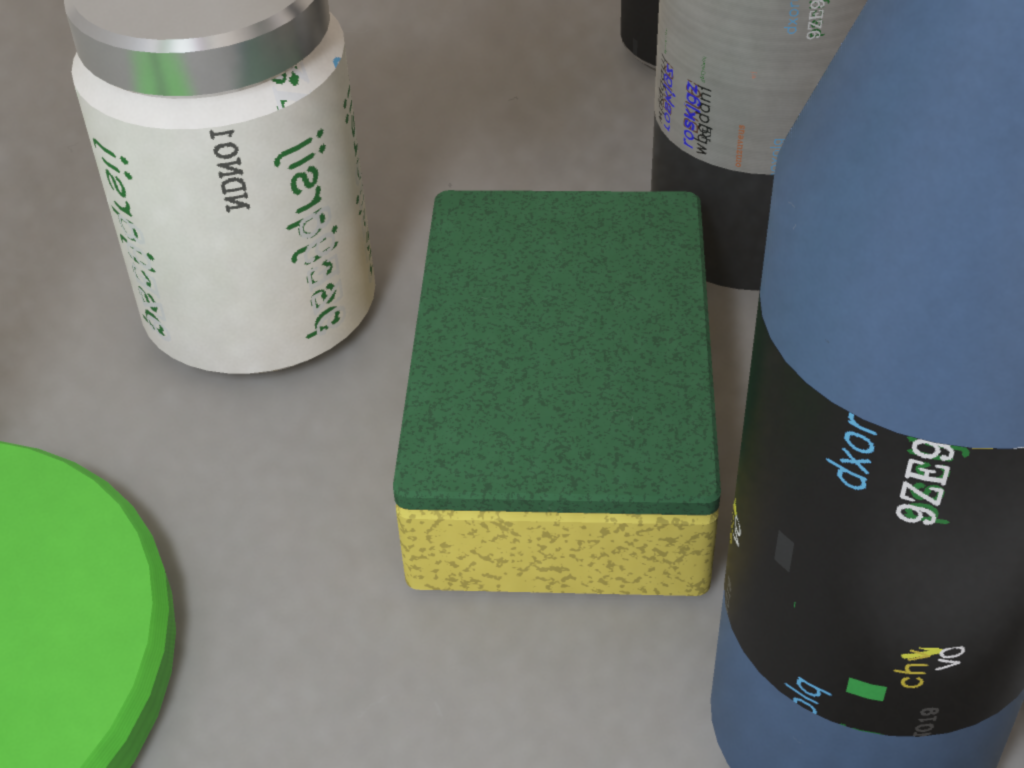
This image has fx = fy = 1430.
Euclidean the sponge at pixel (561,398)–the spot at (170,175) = 10.4 cm.
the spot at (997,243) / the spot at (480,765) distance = 16.6 cm.
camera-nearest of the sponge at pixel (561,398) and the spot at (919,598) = The spot at (919,598).
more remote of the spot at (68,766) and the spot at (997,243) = The spot at (68,766).
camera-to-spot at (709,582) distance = 32.2 cm.
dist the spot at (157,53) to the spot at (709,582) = 16.9 cm.
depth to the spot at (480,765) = 29.6 cm.
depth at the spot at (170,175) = 32.9 cm.
